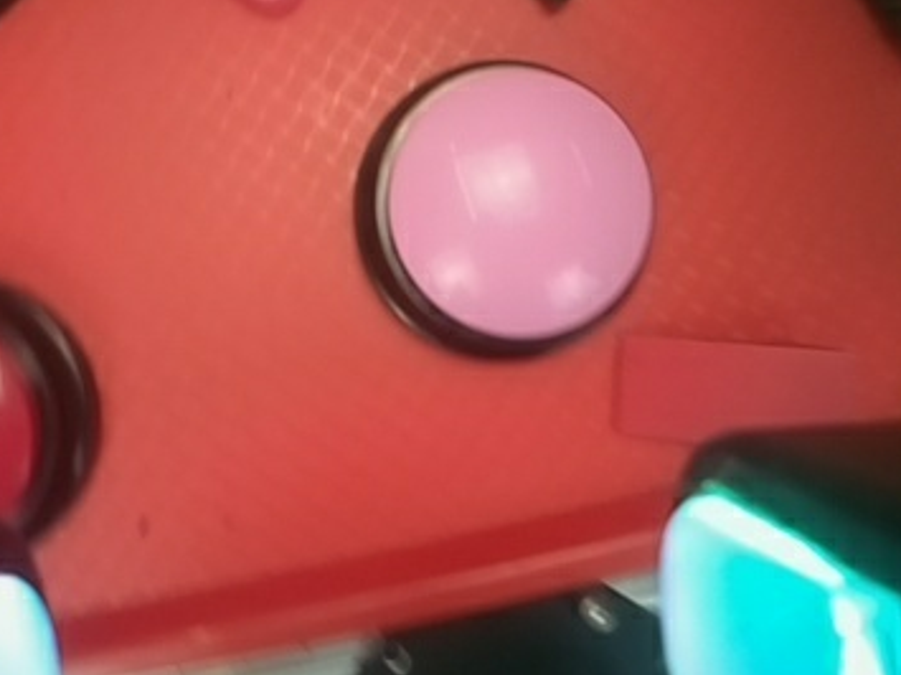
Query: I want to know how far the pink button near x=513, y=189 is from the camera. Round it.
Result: About 0.23 m.
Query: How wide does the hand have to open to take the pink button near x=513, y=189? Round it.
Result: About 0.08 m.
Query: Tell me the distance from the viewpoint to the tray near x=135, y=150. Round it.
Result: About 0.26 m.
